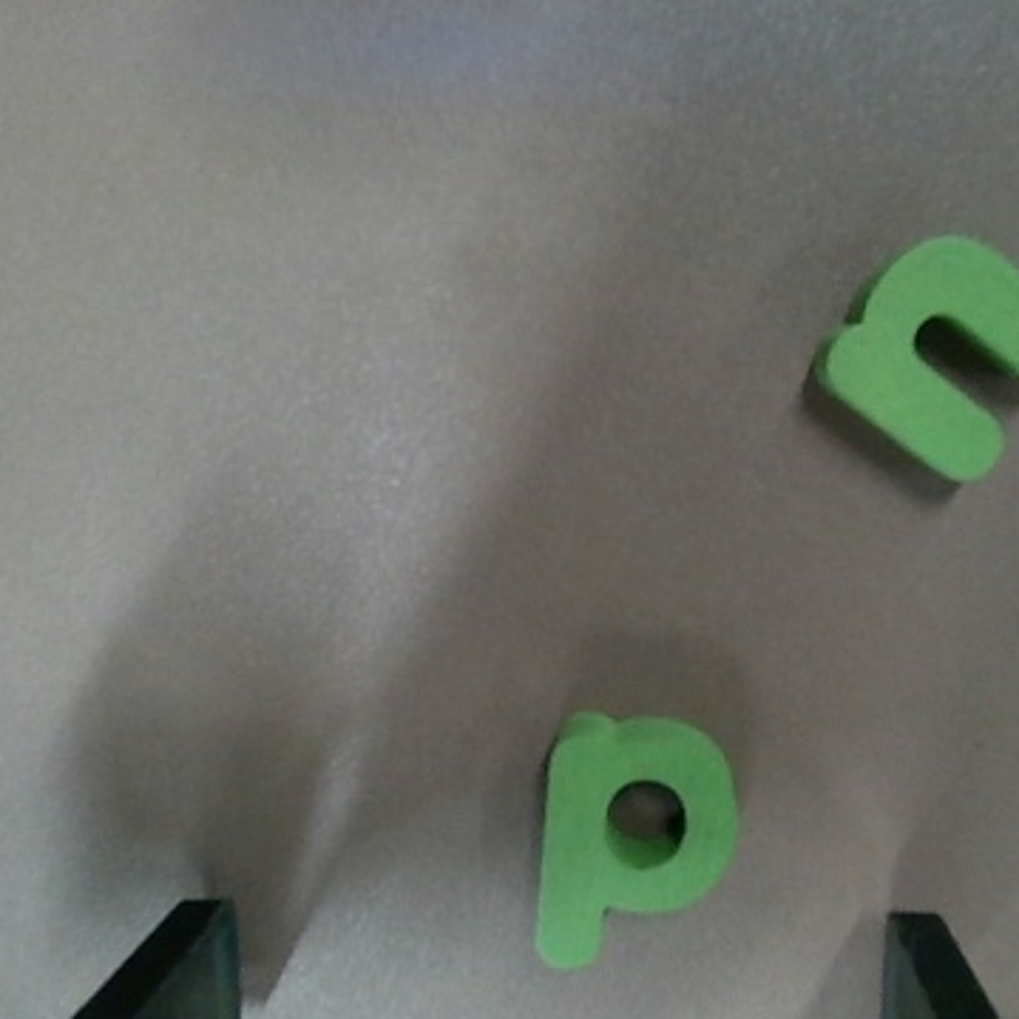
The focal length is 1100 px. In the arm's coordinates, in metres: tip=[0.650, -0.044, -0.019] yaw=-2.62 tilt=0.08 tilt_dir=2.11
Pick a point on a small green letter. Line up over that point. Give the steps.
Small green letter: pixel (600, 869)
Where the gripper would land: (561, 964)
Error right in the image ≈ 0.007 m
Error up in the image ≈ 0.025 m
Image right, in the arm's axes = (cos(yaw), sin(yaw)) = (cos(-2.62), sin(-2.62)) = (-0.867, -0.498)
Image up, in the arm's axes = (-sin(yaw), cos(yaw)) = (0.498, -0.867)
Move = error right · image right + error up · image up = 0.007 · (-0.867, -0.498) + 0.025 · (0.498, -0.867) = (0.006, -0.025) m
Target = tip + move = (0.650, -0.044) + (0.006, -0.025) = (0.656, -0.069) m
Distance to move = √(0.006² + (-0.025)²) = 0.026 m
Lined up before moving (within 0.02 m)? 0.026 ≥ 0.02, so no
